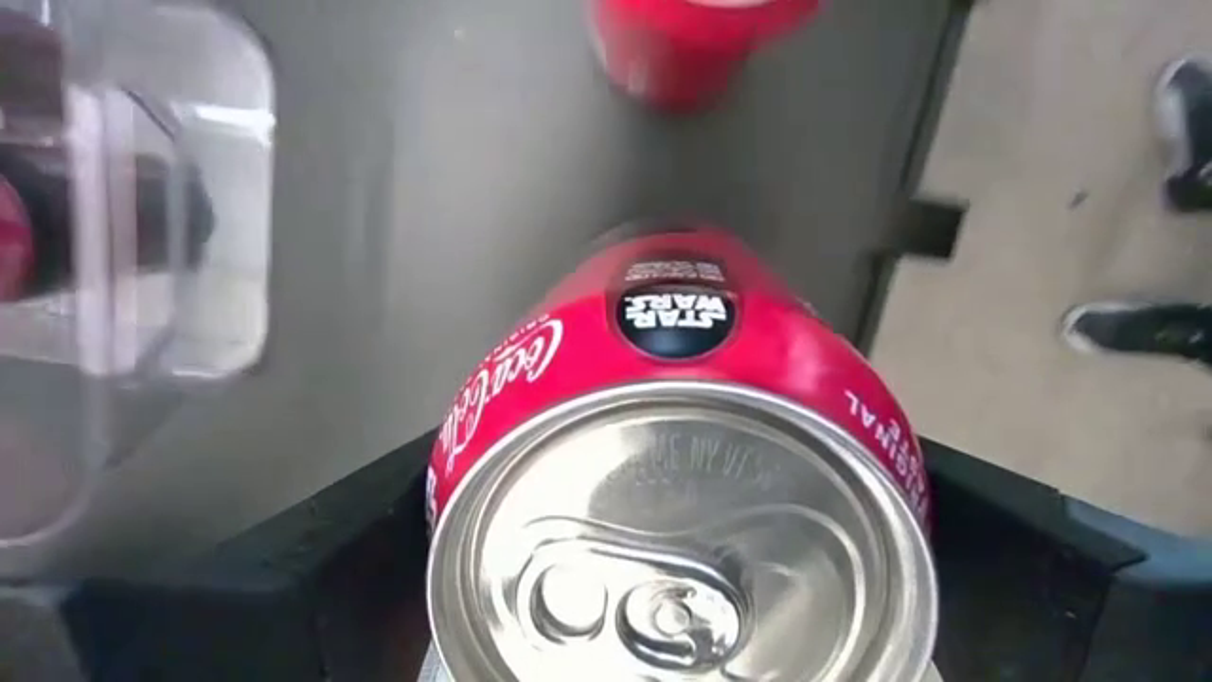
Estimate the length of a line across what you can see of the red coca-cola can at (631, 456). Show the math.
Actual span ≈ 6.2 cm
Endpoints: (430, 456), (921, 456)
Span in the image = 921 - 430 = 491 px
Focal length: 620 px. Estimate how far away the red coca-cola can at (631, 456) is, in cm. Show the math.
Distance = focal length * actual span / span in the image = 620 * 6.2 / 491 = 7.8 cm
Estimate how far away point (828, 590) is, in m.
0.072
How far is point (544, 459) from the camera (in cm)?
7.2
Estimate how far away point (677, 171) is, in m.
0.242
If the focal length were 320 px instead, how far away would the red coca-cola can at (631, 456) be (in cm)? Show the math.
Distance = focal length * actual span / span in the image = 320 * 6.2 / 491 = 4.0 cm
